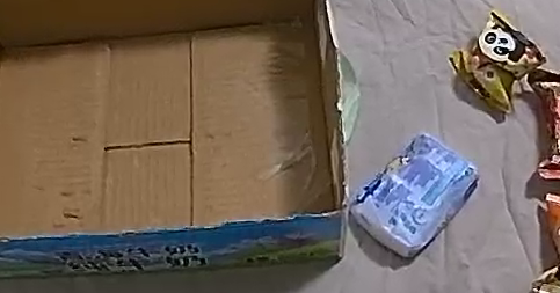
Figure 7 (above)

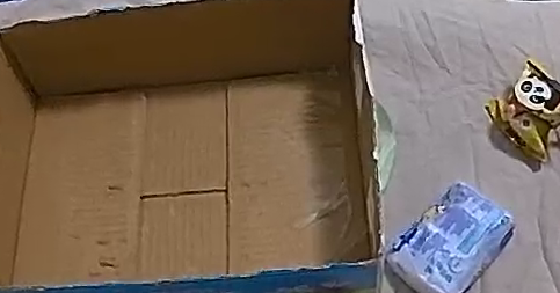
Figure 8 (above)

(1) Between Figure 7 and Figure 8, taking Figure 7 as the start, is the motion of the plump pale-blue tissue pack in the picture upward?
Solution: No.
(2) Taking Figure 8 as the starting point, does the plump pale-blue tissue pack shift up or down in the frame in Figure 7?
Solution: Up.
